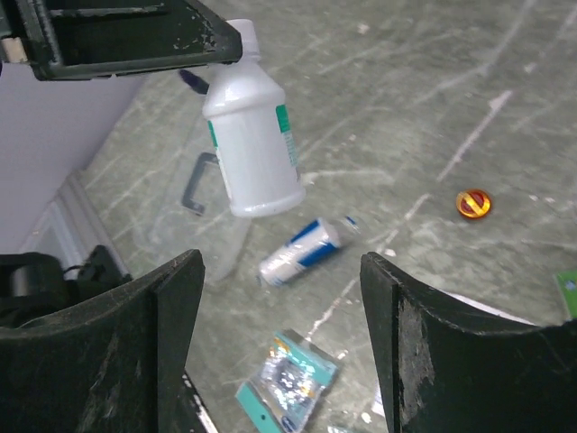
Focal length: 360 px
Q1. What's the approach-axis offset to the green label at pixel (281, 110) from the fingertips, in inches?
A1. 3.0 inches.

